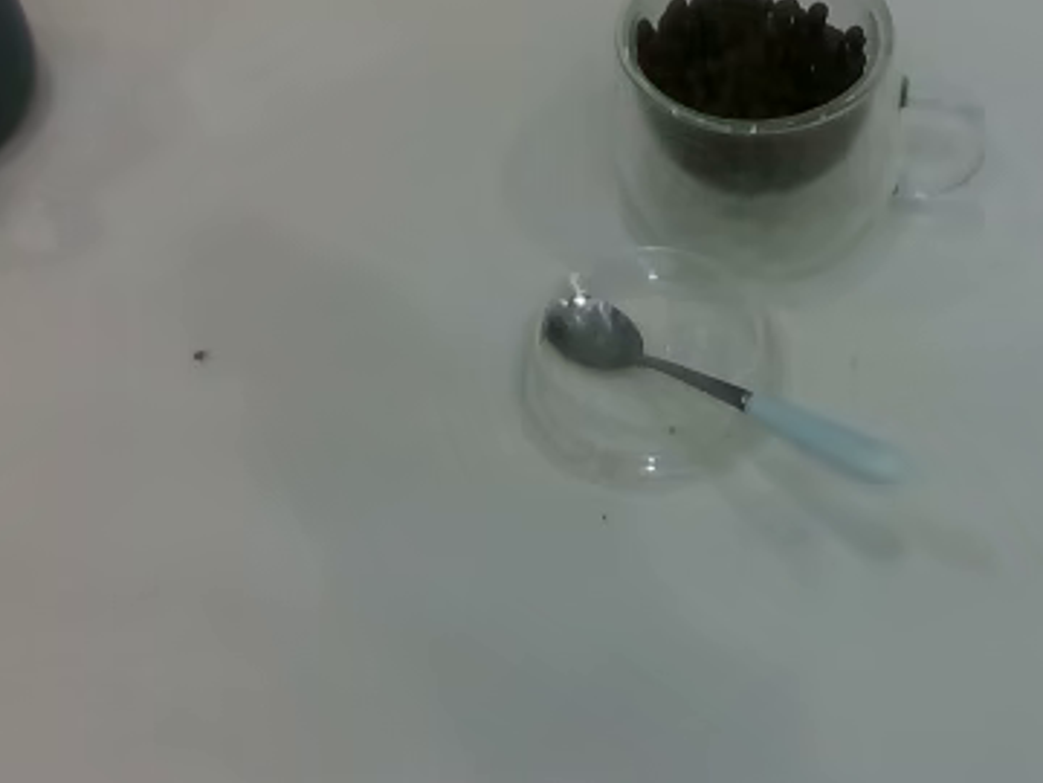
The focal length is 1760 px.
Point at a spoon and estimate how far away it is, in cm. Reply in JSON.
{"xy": [583, 326], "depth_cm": 58.0}
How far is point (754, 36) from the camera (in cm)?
56.3
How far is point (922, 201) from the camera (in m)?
0.618
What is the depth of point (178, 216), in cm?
60.6
